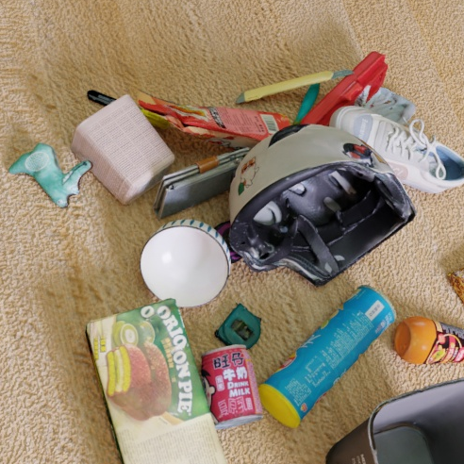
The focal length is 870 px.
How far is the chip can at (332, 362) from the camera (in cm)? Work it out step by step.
Edge pixels: (381, 294), (270, 414)
Actual size parallel to the image plane ~ 21.8 cm
Apparent size = sqrt((381 - 270)**2 + (414 - 294)**2) = 163 px
Distance = focal length * actual size / apparent size = 870 * 21.8 / 163 = 116.4 cm
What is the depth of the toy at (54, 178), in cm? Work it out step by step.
Edge pixels: (22, 154), (78, 193)
Actual size parallel to the image plane ~ 9.1 cm
Apparent size = sqrt((78 - 22)**2 + (193 - 154)**2) = 68 px
Distance = focal length * actual size / apparent size = 870 * 9.1 / 68 = 116.4 cm
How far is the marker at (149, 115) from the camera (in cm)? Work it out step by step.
Edge pixels: (86, 92), (170, 126)
Actual size parallel to the image plane ~ 12.8 cm
Apparent size = sqrt((170 - 86)**2 + (126 - 92)**2) = 91 px
Distance = focal length * actual size / apparent size = 870 * 12.8 / 91 = 122.4 cm
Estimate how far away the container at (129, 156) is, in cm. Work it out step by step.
Edge pixels: (94, 114), (149, 188)
Actual size parallel to the image plane ~ 12.5 cm
Apparent size = sqrt((149 - 94)**2 + (188 - 114)**2) = 92 px
Distance = focal length * actual size / apparent size = 870 * 12.5 / 92 = 118.2 cm
